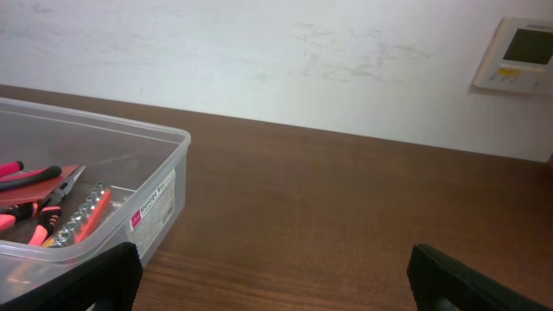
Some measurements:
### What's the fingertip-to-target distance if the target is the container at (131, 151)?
Roughly 30.5 cm

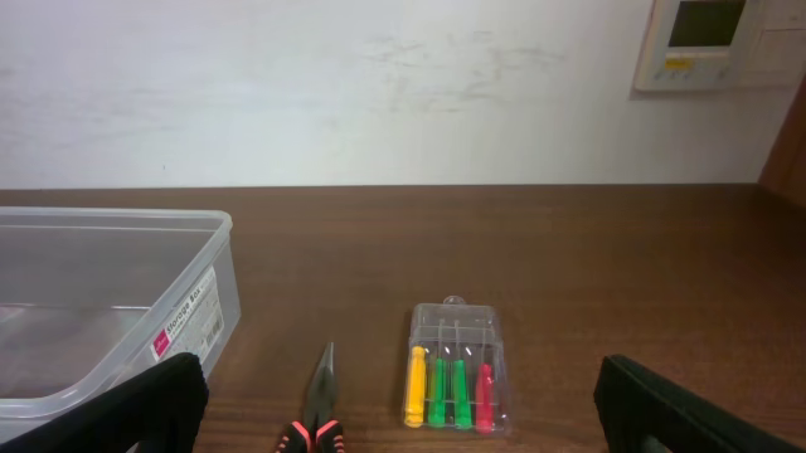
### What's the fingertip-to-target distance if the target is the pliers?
Roughly 20.7 cm

